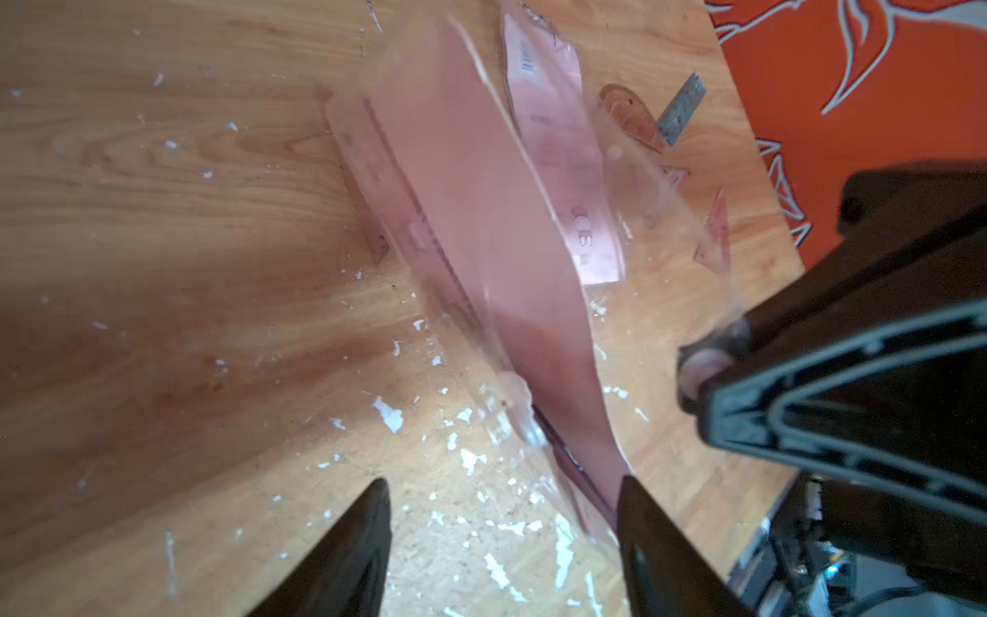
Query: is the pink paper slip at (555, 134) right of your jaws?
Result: Yep.
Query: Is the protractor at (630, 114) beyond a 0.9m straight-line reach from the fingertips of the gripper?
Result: Nope.
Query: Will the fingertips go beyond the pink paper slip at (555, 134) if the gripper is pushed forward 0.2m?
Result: Nope.
